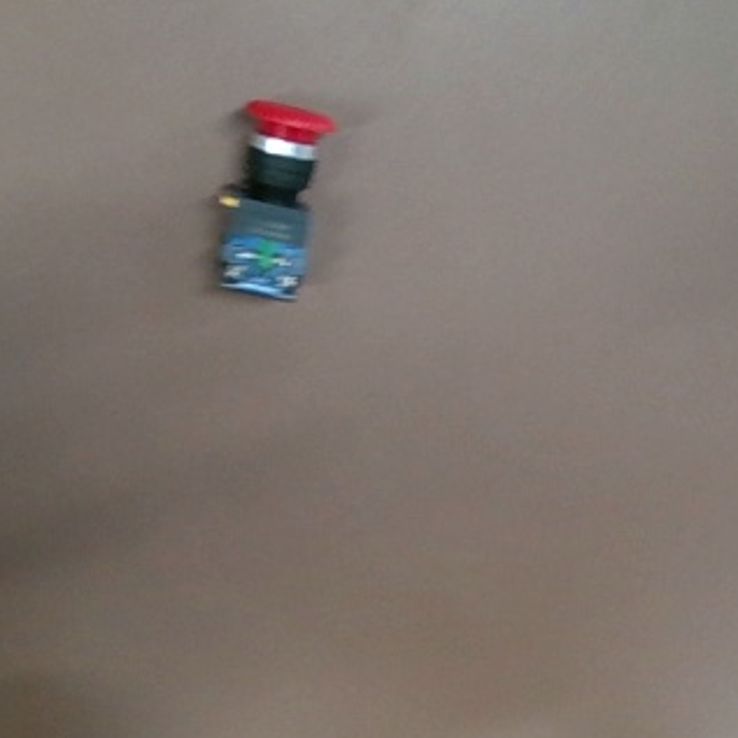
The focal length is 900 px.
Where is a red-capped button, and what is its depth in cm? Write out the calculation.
Position in the image: (282, 122)
Opposite edges: (250, 114), (332, 132)
Size in the image = sqrt((332 - 250)^2 + (132 - 114)^2) = 84 px
Actual size ≈ 3.4 cm
Depth = focal length * actual size / size in the image = 900 * 3.4 / 84 = 36.4 cm
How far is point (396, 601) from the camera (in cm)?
49.5
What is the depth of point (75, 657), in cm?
48.3
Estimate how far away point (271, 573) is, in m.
0.477
